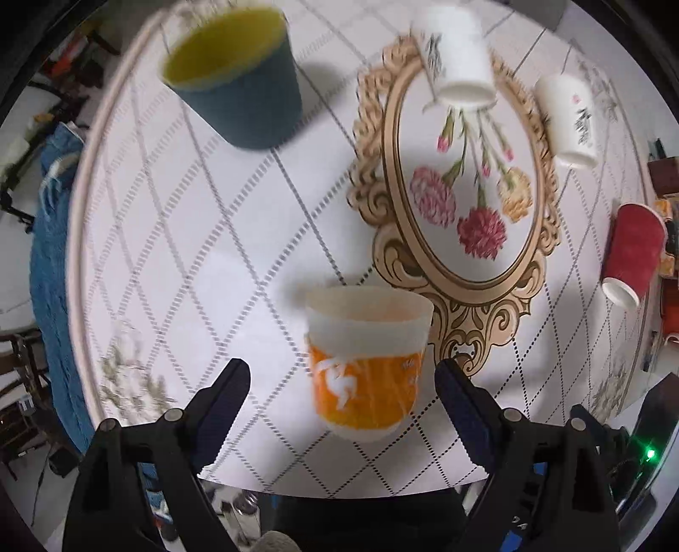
* **direct distance the surface at column 519, row 277–the tablecloth seen at column 212, row 255 (cm):** 27
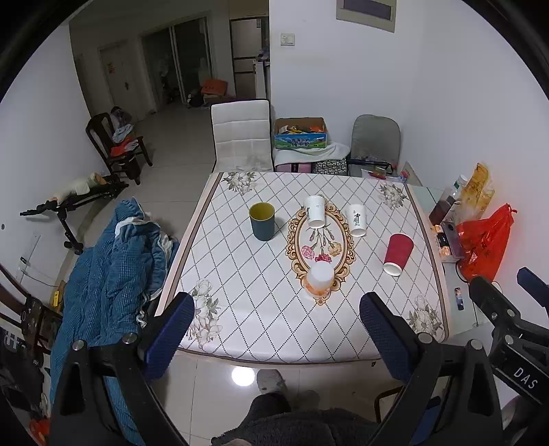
* **direct distance the surface at column 265, row 174–the dark green cup seen at column 261, row 221 (cm):** 35
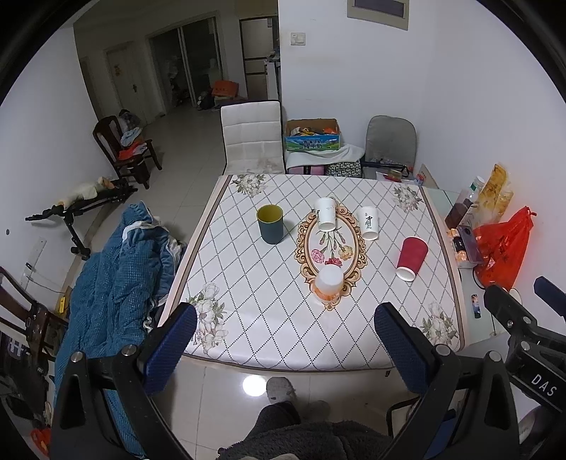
* **direct distance the orange-and-white cup seen at column 328, row 284–the cardboard box seen at column 312, row 136 (cm):** 104
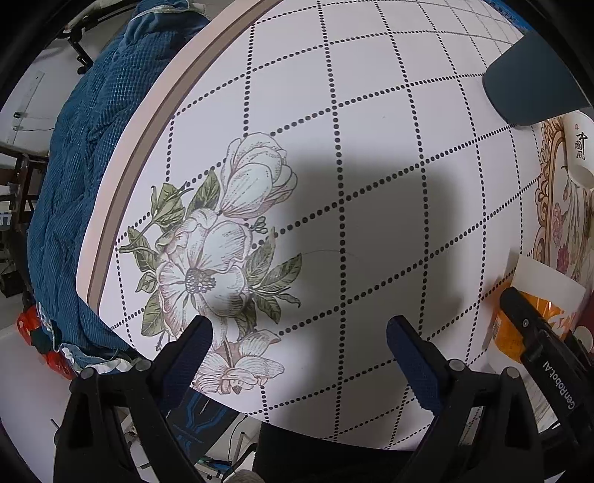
* **direct distance the tablecloth seen at column 371, row 148–the surface at column 178, row 234 (cm):** 14
